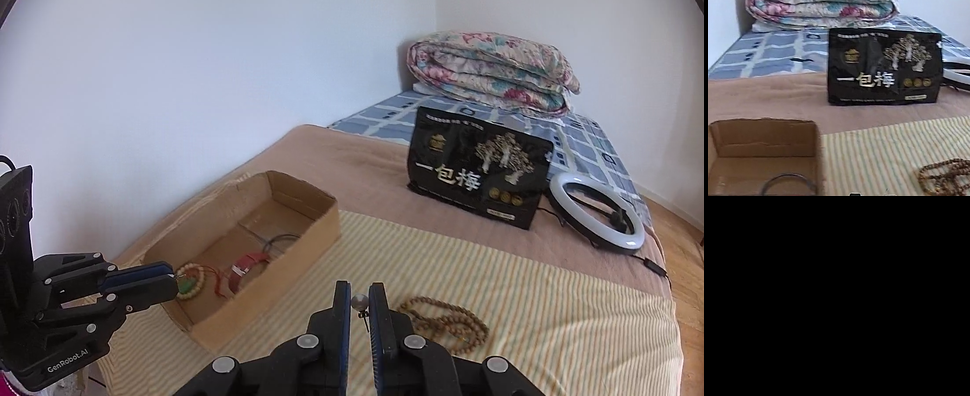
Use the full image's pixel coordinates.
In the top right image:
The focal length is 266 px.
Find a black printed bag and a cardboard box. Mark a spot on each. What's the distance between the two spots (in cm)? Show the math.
Black printed bag: at (885, 71), depth: about 51.0 cm
Cardboard box: at (766, 133), depth: about 34.9 cm
Offset in the image plane: about 21.2 cm
Depth offset = 51.0 - 34.9 = 16.1 cm
Distance = sqrt(offset in the image plane^2 + depth offset^2) = sqrt(21.2^2 + 16.1^2) = 26.6 cm
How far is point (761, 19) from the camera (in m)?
1.044
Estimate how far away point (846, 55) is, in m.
0.485
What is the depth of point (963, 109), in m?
0.546
